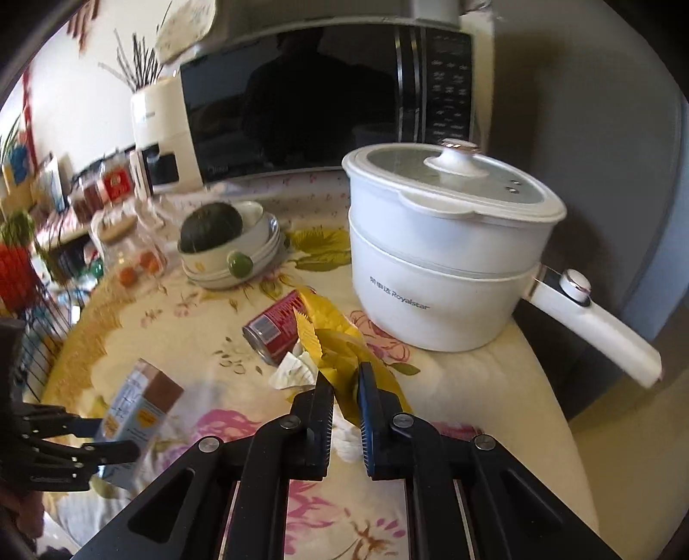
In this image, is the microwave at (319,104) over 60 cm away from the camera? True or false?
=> false
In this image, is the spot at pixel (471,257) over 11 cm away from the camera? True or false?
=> true
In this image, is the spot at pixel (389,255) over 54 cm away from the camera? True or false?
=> false
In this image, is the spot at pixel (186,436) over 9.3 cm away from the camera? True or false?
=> true
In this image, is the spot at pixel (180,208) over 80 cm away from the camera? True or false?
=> false
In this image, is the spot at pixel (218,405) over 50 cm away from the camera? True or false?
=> false
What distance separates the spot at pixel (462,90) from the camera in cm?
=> 25.6 cm
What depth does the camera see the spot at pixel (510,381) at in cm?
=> 24.2 cm
